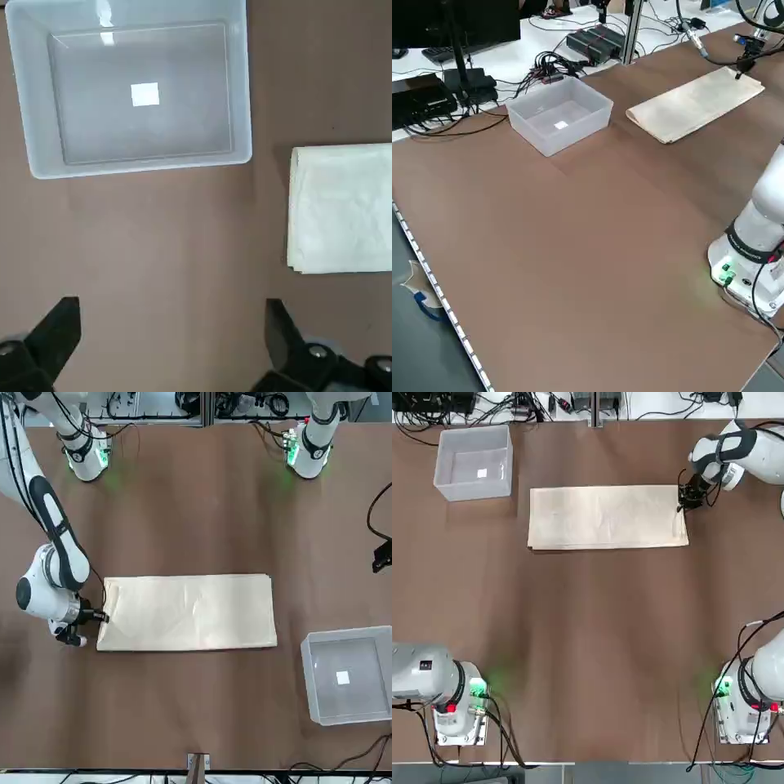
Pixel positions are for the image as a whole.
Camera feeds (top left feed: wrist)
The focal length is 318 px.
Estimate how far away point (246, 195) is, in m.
0.568
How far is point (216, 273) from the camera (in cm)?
58.7
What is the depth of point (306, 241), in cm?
57.4
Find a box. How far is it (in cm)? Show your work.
Location: (136, 166)
Endpoints: (18, 90), (248, 80)
Size in the image = √((248 - 18)² + (90 - 80)²) = 230 px
Real size ≈ 32.4 cm
Depth = focal length · real size / size in the image = 318 · 32.4 / 230 = 44.8 cm
